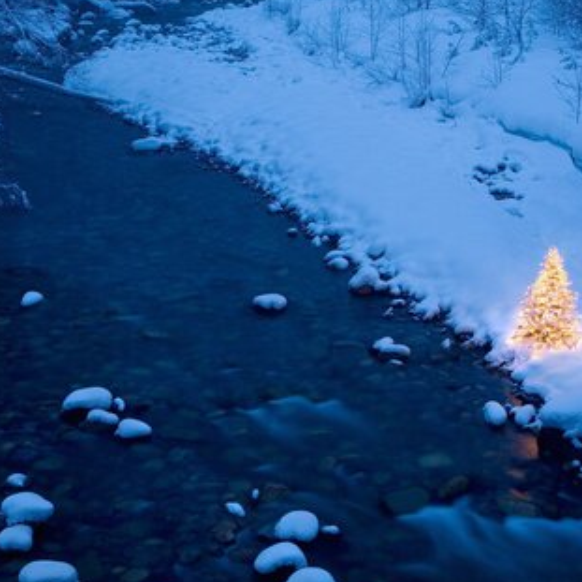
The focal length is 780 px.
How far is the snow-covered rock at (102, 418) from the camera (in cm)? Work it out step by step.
Opposite edges: (86, 414), (119, 420)
Actual size ~ 36.1 cm
Size in pixels = sqrt((119 - 86)**2 + (420 - 414)**2) = 34 px
Depth = focal length * actual size / size in pixels = 780 * 36.1 / 34 = 828.2 cm
